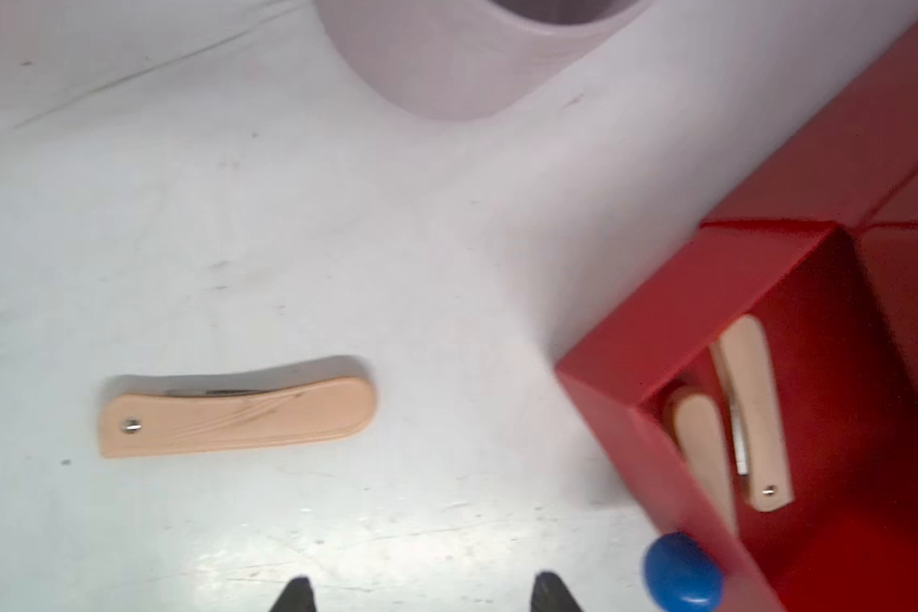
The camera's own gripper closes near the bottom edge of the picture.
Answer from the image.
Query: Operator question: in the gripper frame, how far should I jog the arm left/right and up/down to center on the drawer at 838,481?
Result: 23.6 cm to the right, 13.2 cm down.
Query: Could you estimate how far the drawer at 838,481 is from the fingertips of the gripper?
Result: 31.2 cm.
